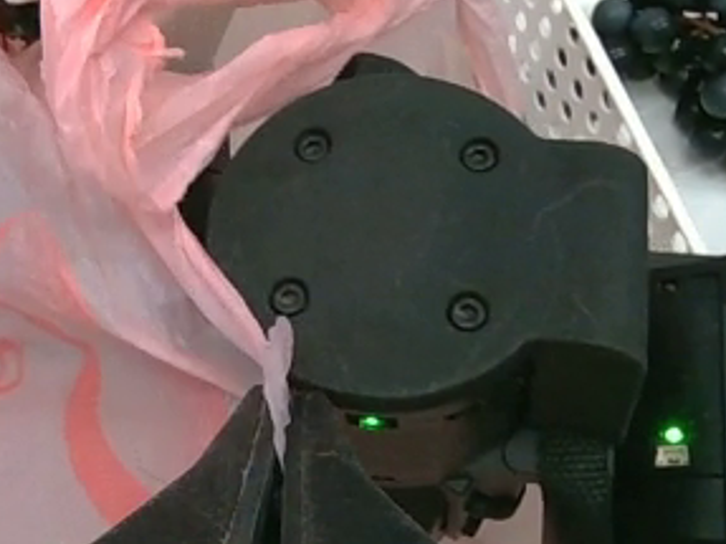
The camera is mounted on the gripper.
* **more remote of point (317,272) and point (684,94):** Point (684,94)
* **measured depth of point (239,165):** 162mm
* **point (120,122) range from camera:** 158mm
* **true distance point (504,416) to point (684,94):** 294mm
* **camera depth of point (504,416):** 170mm
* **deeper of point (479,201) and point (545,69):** Point (545,69)
